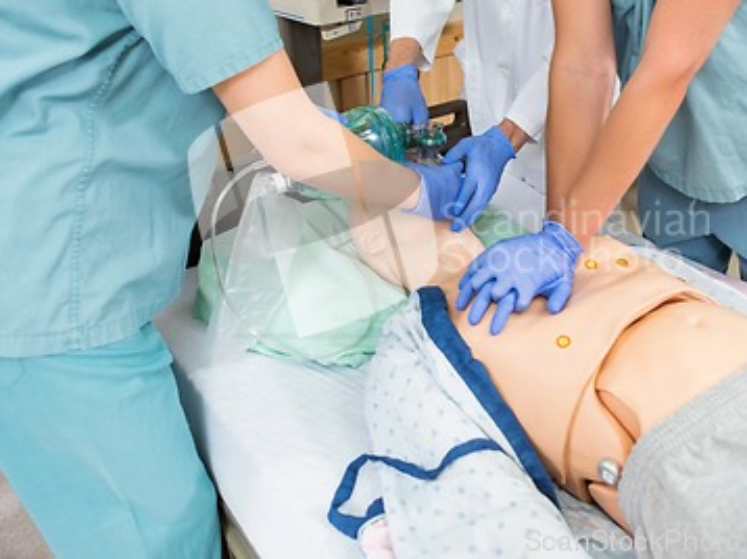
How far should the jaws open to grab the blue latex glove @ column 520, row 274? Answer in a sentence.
I'd estimate 0.1 m.
